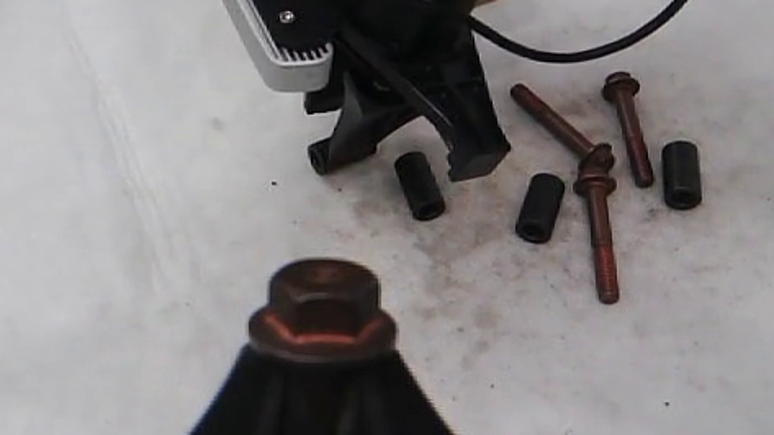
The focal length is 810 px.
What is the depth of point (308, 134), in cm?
44.8
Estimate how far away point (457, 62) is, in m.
0.322
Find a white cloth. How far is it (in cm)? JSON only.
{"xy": [49, 188], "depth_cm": 42.1}
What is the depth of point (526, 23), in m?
0.512
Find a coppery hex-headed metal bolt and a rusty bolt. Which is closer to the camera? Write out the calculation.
Coppery hex-headed metal bolt: pixel (621, 84), depth ≈ 45.9 cm
Rusty bolt: pixel (323, 316), depth ≈ 10.3 cm
Depths: 10.3 < 45.9
Answer: rusty bolt
